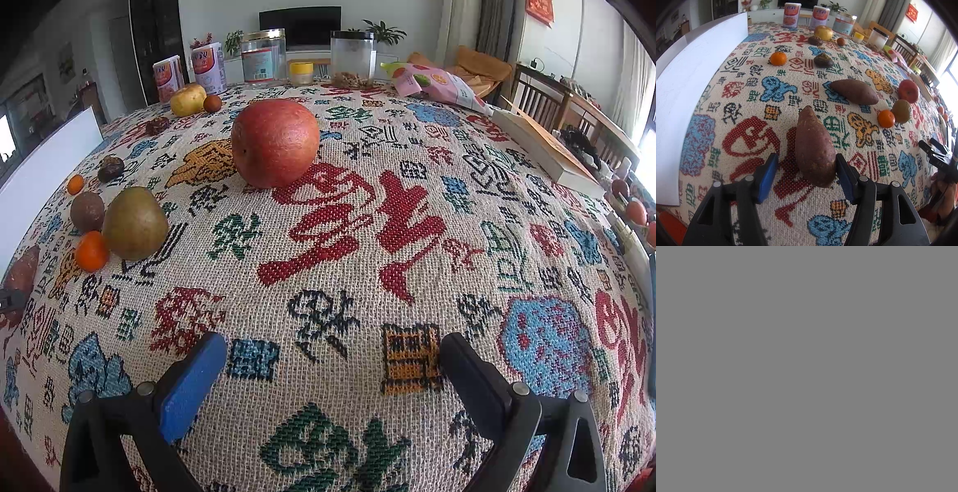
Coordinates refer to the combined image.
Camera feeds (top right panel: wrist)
the green pear seen at (902, 111) vs the reddish sweet potato seen at (815, 149) closest: reddish sweet potato
breadth of the reddish sweet potato seen at (815, 149) (mm): 36
depth of the yellow pear seen at (823, 33) (mm): 281
